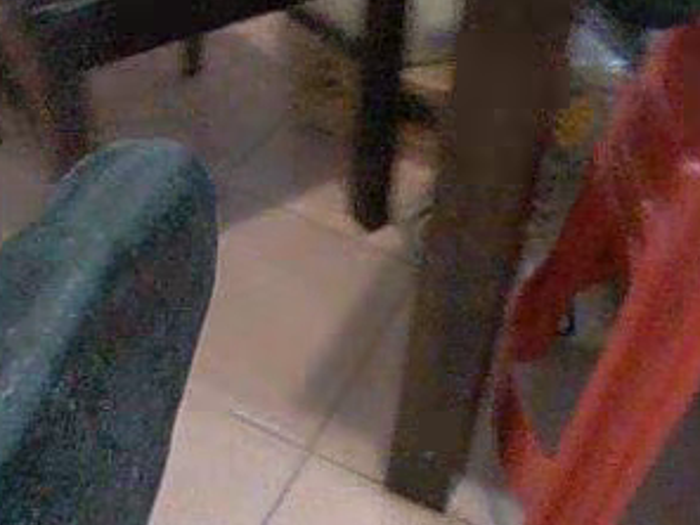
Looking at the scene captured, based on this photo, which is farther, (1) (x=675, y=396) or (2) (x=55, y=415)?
(1) (x=675, y=396)

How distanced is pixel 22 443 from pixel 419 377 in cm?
73.3

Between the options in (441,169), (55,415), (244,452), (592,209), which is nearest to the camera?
(55,415)

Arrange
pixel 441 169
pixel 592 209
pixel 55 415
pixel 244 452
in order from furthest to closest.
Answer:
pixel 244 452 → pixel 592 209 → pixel 441 169 → pixel 55 415

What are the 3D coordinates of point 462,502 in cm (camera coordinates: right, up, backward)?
(10.7, -22.2, -92.7)

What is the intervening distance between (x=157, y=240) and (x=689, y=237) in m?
0.549

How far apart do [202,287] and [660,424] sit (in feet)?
2.019

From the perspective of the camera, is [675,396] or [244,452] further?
[244,452]

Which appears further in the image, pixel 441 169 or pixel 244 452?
pixel 244 452

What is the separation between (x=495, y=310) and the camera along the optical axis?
71.2cm

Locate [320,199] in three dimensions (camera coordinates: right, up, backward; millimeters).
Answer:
(-34, 78, -1182)

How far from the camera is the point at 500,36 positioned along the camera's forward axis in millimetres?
536

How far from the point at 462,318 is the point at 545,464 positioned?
15.4 centimetres

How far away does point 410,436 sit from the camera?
0.854 m

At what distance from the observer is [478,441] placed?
3.163 ft

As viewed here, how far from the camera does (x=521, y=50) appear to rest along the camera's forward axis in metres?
0.534

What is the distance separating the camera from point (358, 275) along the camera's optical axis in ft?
3.621

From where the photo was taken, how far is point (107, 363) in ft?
0.254

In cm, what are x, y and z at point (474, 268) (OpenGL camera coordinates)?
(8.7, -0.4, -67.5)

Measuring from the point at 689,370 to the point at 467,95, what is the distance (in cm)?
23.3

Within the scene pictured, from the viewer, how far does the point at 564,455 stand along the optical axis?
0.753m

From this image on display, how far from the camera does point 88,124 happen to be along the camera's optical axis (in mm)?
810

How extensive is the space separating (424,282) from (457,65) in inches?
7.68
